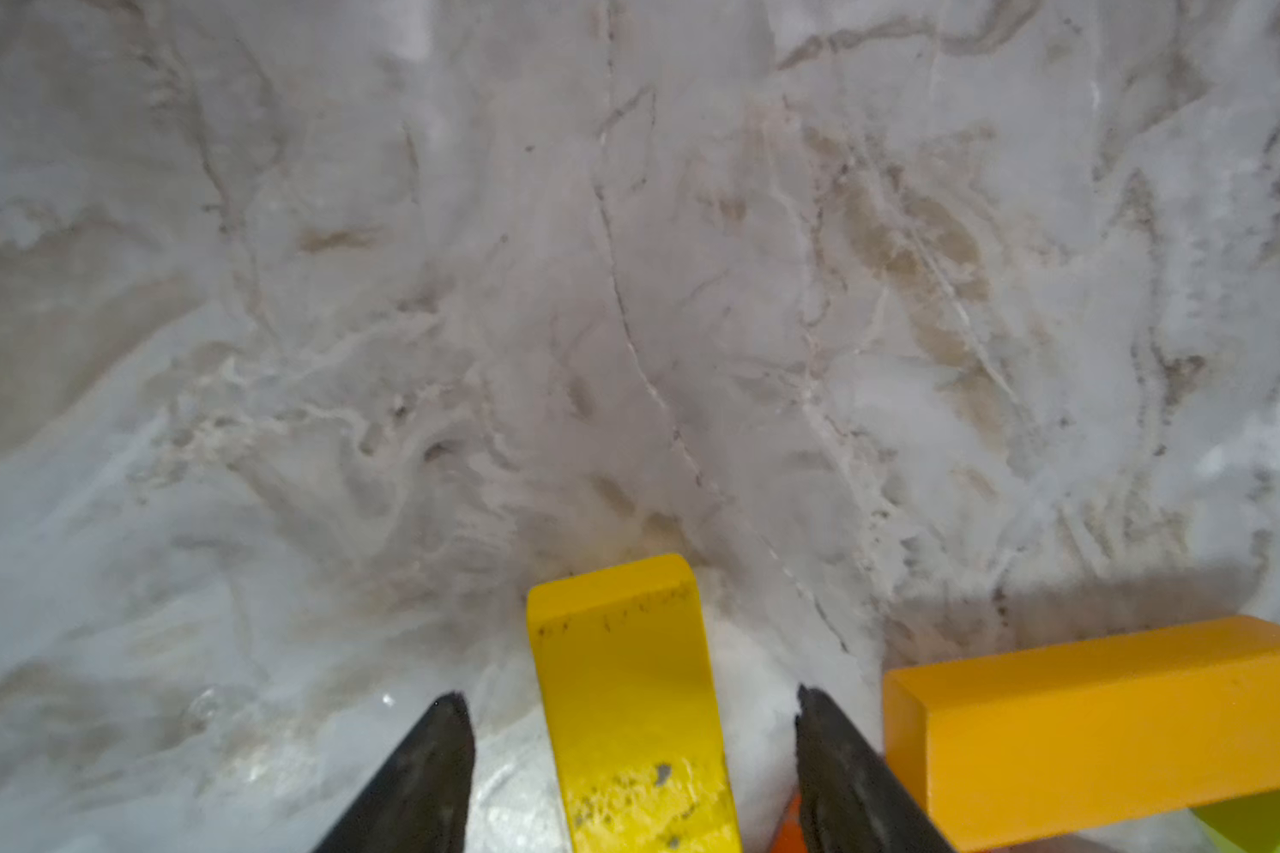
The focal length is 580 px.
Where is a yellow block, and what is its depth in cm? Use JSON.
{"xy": [624, 644], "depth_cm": 10.1}
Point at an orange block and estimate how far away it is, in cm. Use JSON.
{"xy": [1103, 730], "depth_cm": 11.6}
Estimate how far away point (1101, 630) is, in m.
0.131
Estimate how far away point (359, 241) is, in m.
0.104
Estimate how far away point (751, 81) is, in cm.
11.3
